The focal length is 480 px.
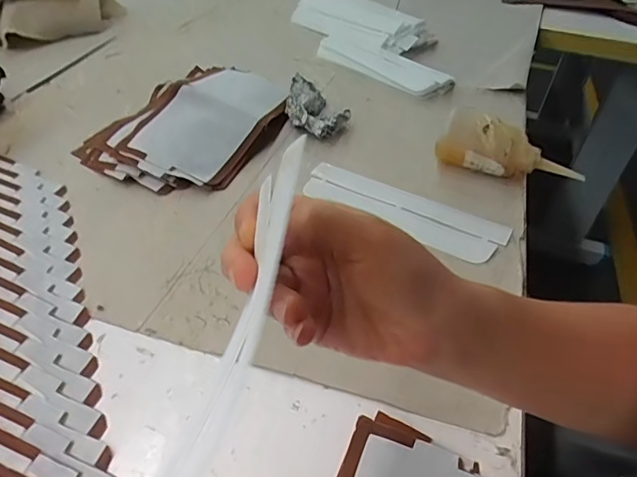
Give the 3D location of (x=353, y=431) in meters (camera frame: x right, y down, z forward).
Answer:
(0.025, 0.139, 0.346)

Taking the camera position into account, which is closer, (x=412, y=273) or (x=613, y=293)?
(x=412, y=273)

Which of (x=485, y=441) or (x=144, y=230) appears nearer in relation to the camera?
(x=485, y=441)

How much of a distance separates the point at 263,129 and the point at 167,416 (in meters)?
0.37

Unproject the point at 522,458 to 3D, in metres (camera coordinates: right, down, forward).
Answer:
(0.142, 0.152, 0.333)

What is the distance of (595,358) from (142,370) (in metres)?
0.32

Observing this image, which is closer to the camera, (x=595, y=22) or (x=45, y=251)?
(x=45, y=251)

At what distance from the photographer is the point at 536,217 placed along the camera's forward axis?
1584 mm

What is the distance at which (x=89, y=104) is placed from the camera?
2.164ft

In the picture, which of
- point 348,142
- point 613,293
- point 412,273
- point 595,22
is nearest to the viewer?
point 412,273

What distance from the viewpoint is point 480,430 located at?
0.35 m

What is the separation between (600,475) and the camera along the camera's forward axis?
16.01 inches

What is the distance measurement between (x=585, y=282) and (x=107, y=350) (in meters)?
1.51

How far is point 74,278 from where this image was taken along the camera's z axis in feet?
1.45

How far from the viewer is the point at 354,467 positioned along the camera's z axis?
327 millimetres

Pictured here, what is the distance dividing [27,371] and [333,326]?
0.902 ft

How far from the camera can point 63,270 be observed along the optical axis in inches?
17.58

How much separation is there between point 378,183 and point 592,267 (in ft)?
3.96

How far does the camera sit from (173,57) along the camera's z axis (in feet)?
3.06

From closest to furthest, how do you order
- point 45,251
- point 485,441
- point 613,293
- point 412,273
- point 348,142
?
point 412,273, point 485,441, point 45,251, point 348,142, point 613,293

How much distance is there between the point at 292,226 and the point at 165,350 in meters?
0.24

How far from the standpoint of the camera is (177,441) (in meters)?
0.34

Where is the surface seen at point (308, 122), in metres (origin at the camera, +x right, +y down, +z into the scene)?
(-0.013, -0.151, 0.629)
